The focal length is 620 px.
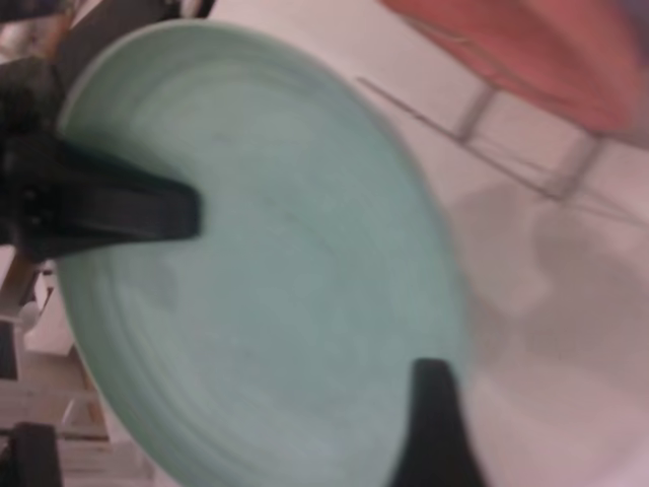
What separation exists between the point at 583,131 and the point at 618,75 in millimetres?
81

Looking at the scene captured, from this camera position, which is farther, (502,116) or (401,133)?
(401,133)

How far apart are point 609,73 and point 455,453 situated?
202 mm

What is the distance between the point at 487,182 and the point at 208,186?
0.18 metres

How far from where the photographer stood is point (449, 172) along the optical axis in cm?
38.6

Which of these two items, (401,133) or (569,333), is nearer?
(569,333)

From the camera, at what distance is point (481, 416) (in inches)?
12.82

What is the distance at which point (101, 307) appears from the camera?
0.29 meters

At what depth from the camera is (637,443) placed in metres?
0.26

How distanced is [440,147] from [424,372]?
0.30 meters

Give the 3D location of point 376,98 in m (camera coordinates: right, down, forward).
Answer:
(0.043, -0.112, 0.460)

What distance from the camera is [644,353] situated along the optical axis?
0.27 meters

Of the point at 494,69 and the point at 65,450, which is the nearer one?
the point at 494,69

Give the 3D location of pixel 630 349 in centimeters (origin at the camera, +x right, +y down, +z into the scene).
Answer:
(13.8, 4.5, 27.6)

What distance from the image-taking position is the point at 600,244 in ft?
0.98

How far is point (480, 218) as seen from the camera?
1.177 feet

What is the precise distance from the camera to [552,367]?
302 mm
